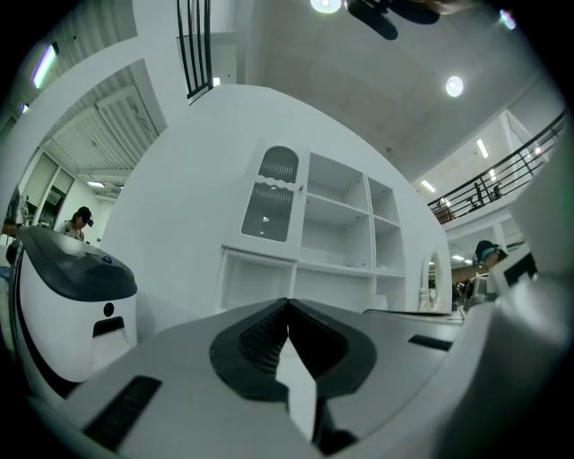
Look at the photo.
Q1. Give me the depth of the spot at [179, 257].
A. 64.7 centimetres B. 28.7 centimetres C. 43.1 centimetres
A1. A

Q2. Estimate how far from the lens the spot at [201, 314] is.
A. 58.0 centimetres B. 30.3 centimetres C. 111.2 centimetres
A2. A

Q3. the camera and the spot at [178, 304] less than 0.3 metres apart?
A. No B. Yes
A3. A

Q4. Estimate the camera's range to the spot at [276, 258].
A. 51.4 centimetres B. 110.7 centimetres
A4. A

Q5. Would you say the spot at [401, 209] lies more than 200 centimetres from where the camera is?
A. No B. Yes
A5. A

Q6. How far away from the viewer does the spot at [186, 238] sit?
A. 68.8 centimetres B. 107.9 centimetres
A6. A

